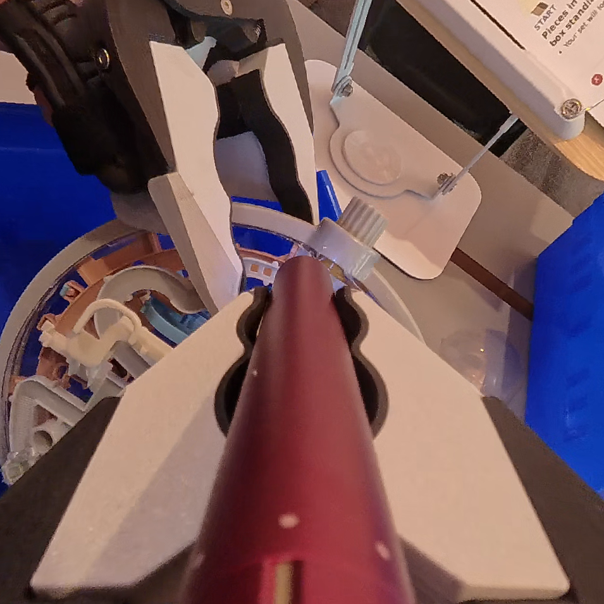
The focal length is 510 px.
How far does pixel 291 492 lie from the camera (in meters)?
0.052

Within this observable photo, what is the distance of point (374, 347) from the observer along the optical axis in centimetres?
10.7

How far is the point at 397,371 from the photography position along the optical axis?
0.099m

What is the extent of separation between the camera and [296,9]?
0.574 metres

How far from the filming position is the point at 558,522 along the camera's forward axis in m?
0.069

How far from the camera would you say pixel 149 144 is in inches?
6.88

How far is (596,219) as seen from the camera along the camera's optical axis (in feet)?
1.478

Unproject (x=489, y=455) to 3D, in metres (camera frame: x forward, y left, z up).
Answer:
(0.080, -0.030, -0.025)

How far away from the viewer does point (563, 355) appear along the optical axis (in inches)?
15.95

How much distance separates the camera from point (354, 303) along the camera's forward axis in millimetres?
123
